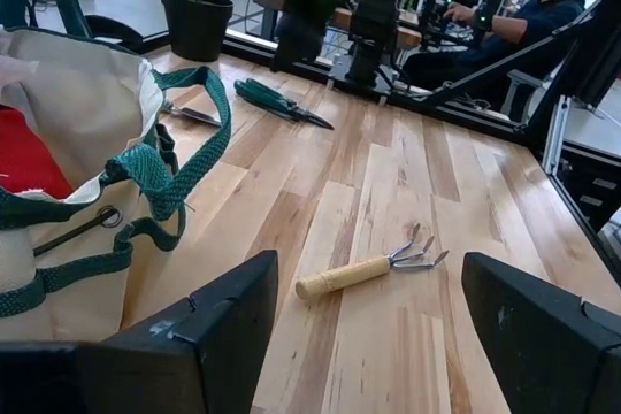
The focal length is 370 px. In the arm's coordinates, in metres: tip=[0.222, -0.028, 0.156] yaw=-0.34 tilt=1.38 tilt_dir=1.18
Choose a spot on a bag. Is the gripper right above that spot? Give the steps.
Bag: at (21, 223)
Where the gripper would land: below the picture
Offset right in the picture: about -0.115 m
Offset up in the picture: about 0.021 m
Picture right, in the arm's axes = (cos(yaw), sin(yaw)) = (cos(-0.34), sin(-0.34)) = (0.943, -0.333)
Picture up, in the arm's axes = (-sin(yaw), cos(yaw)) = (0.333, 0.943)
Move = offset right * picture right + offset up * picture up = -0.115 * (0.943, -0.333) + 0.021 * (0.333, 0.943) = (-0.101, 0.058) m
Goal = tip + move = (0.222, -0.028) + (-0.101, 0.058) = (0.121, 0.030) m
Distance to move = sqrt((-0.101)^2 + 0.058^2) = 0.116 m
Lined up (within 0.02 m)? 0.116 >= 0.02, so no
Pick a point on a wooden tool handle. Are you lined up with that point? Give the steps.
Wooden tool handle: at (332, 280)
Where the gripper would land: below the picture
Offset right in the picture: about 0.024 m
Offset up in the picture: about 0.148 m
Picture right, in the arm's axes = (cos(yaw), sin(yaw)) = (cos(-0.34), sin(-0.34)) = (0.943, -0.333)
Picture up, in the arm's axes = (-sin(yaw), cos(yaw)) = (0.333, 0.943)
Move = offset right * picture right + offset up * picture up = 0.024 * (0.943, -0.333) + 0.148 * (0.333, 0.943) = (0.072, 0.132) m
Goal = tip + move = (0.222, -0.028) + (0.072, 0.132) = (0.294, 0.104) m
Distance to move = sqrt(0.072^2 + 0.132^2) = 0.150 m
Lined up (within 0.02 m)? 0.150 >= 0.02, so no
